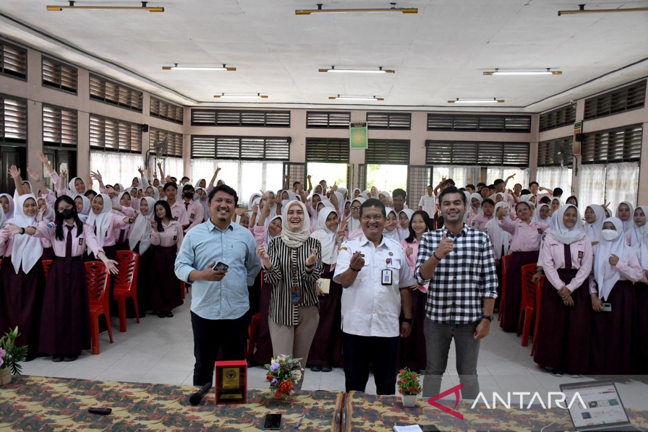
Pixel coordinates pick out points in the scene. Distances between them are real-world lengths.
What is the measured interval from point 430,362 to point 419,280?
1.86 feet

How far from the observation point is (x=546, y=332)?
4.87 meters

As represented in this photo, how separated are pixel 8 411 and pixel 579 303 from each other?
4479 millimetres

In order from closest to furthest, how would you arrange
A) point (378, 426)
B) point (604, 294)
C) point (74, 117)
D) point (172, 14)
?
point (378, 426) → point (604, 294) → point (172, 14) → point (74, 117)

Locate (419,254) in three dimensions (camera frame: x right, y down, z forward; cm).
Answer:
(58, 23, 315)

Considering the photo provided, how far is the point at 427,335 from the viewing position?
3234 millimetres

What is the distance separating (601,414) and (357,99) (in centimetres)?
1425

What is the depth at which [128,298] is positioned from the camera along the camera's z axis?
6.60 m

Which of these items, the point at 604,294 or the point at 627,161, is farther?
the point at 627,161

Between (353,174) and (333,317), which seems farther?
(353,174)

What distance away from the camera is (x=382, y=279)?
3020 mm

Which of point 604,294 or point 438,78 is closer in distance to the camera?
point 604,294

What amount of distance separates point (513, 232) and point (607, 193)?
21.7 feet

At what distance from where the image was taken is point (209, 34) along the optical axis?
8.67 meters

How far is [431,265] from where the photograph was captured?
2.90m

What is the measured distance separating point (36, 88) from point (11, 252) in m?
5.95

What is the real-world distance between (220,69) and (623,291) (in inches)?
368

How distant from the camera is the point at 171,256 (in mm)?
6824

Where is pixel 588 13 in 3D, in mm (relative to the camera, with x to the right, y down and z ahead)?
(3519, -2694, 6867)

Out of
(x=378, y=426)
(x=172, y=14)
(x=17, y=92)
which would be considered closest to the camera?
(x=378, y=426)

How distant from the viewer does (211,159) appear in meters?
17.9

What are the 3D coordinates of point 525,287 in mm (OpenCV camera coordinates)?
(2256, 802, 5797)

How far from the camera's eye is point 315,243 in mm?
3480
